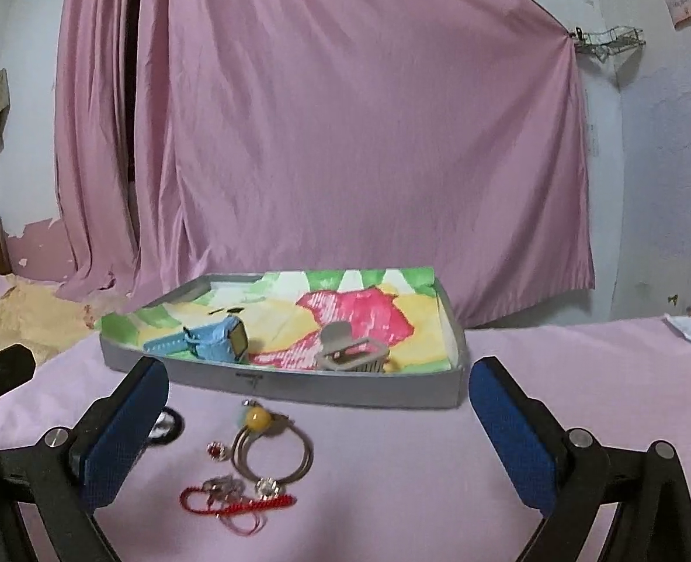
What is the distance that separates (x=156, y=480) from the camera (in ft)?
0.597

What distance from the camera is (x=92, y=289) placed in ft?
4.594

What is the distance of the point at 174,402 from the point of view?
0.873 feet

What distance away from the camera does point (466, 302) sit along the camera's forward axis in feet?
3.503

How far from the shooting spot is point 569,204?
0.997 m

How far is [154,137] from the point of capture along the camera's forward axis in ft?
3.436

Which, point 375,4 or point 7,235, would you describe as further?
point 7,235

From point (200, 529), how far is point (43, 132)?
7.073 feet

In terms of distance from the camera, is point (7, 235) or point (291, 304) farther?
point (7, 235)

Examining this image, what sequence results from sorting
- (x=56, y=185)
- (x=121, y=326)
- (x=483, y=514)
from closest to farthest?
(x=483, y=514), (x=121, y=326), (x=56, y=185)

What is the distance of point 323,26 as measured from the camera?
3.171ft

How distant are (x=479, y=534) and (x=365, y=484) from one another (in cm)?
7.7

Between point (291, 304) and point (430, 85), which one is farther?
point (430, 85)

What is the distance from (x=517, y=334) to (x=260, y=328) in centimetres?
29.5

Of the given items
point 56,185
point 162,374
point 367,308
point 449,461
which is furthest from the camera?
point 56,185

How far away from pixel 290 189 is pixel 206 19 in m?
0.698

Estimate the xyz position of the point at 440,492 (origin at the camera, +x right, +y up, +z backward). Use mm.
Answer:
(58, -126, -183)

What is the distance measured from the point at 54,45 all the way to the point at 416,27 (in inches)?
74.76

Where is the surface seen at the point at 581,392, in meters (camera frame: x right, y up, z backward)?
(0.204, -0.098, -0.250)

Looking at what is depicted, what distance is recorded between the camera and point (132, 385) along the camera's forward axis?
8.1cm

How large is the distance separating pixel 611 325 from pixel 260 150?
1032 millimetres

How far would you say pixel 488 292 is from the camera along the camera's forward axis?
1058 millimetres

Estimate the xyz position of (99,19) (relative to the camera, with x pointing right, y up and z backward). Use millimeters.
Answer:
(-1040, 1119, -953)
